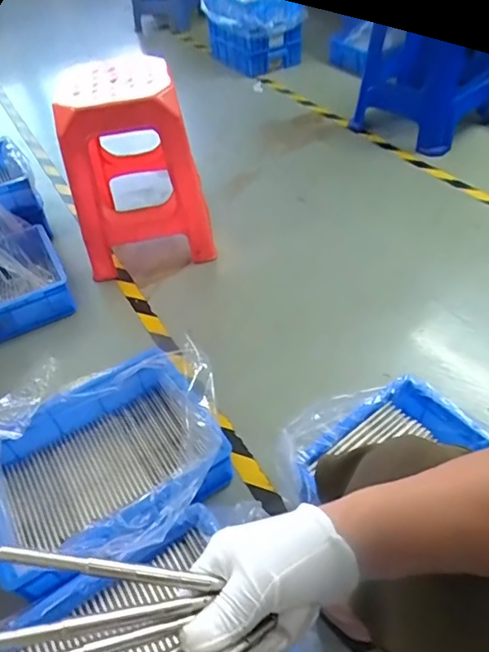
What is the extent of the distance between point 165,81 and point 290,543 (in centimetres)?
127.5

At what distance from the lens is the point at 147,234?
4.863ft

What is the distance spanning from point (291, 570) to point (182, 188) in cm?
122.3

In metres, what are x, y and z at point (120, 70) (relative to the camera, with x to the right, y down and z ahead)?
(-0.346, -0.710, 1.367)

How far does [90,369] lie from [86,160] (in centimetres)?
53.2

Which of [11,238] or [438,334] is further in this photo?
[11,238]

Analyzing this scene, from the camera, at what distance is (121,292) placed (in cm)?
143.1

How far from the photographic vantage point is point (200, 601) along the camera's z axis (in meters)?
0.289

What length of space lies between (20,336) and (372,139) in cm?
153.3

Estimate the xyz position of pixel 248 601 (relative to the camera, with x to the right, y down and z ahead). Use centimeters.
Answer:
(0.3, 15.5, 27.8)

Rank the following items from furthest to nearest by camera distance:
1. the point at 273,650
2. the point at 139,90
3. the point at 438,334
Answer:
1. the point at 139,90
2. the point at 438,334
3. the point at 273,650

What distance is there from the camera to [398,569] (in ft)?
1.071

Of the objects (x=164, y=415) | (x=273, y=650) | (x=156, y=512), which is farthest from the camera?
(x=164, y=415)

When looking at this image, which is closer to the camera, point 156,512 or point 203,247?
point 156,512

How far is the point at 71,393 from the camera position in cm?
98.7

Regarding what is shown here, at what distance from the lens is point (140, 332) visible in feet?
4.188

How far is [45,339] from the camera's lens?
1302mm

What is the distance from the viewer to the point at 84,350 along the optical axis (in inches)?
51.20

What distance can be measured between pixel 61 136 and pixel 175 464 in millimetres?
833

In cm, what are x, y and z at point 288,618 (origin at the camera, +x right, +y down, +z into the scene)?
(2.6, 17.7, 29.8)

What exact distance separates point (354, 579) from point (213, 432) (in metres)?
0.583

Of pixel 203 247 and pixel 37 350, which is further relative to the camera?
pixel 203 247

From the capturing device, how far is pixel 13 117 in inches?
93.83
